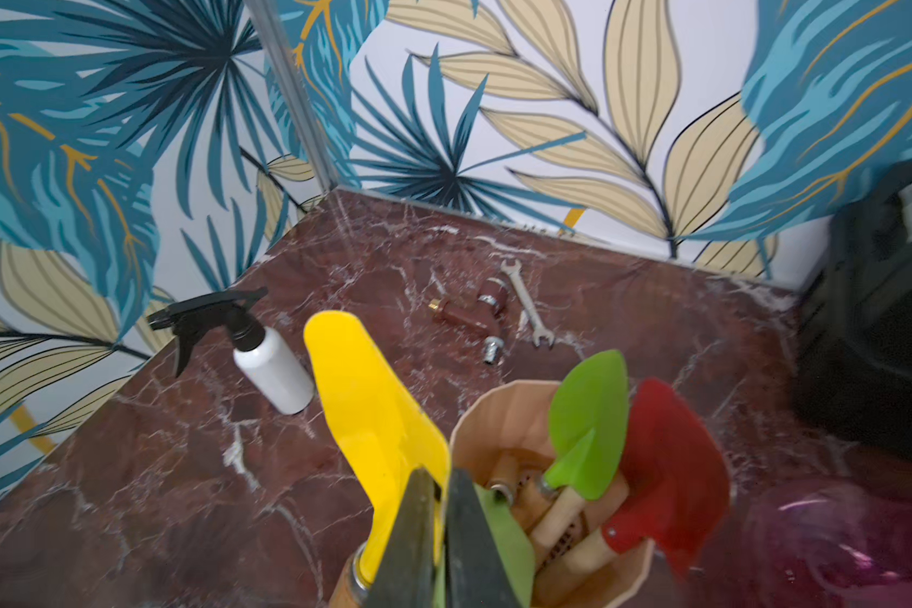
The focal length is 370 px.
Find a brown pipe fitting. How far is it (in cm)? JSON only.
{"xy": [480, 317], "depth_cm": 46.6}
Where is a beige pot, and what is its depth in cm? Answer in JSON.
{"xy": [506, 418], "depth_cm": 32.3}
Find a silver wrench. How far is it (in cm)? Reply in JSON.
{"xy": [509, 269], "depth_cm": 53.3}
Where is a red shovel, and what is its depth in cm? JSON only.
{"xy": [671, 466], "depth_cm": 19.5}
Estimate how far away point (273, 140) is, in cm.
68.7
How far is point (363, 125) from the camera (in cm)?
66.9
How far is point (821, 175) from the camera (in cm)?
39.8
